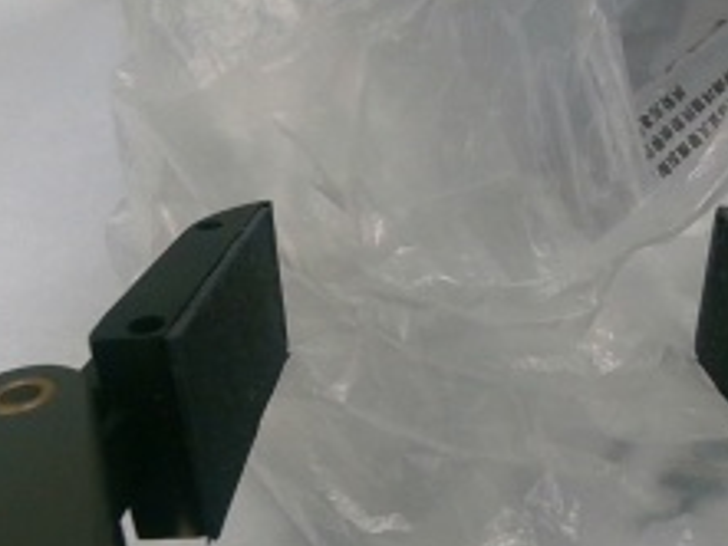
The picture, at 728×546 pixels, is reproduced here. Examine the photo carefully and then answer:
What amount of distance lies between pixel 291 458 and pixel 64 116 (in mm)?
111

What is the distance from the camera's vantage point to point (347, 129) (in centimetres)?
16.7

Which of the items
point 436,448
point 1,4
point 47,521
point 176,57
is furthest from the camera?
point 1,4

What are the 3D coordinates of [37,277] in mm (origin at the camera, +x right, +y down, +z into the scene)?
(-69, 1, 162)

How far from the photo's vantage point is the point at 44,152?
180 mm

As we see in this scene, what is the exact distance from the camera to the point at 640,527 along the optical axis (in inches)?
4.58

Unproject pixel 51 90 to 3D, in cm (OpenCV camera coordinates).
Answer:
(-7.8, -4.6, 19.1)

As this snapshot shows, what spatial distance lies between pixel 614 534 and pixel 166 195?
0.387 ft

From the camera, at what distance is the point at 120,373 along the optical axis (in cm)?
7.4

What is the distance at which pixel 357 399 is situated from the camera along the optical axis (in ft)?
0.430

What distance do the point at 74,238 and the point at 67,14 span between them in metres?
0.076

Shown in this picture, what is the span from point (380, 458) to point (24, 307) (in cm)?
8.4

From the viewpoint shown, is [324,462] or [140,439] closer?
[140,439]

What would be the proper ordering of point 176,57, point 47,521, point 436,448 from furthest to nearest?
point 176,57 → point 436,448 → point 47,521

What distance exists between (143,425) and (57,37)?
160mm

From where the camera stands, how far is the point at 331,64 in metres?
0.172

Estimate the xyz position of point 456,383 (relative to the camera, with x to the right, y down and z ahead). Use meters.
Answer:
(0.017, 0.020, 0.131)

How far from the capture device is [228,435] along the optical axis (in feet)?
0.271

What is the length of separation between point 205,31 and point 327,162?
4.8 cm

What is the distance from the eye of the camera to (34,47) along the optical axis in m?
0.200

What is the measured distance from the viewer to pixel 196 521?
7.6cm

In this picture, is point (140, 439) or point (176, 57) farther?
point (176, 57)

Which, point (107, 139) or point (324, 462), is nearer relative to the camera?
point (324, 462)
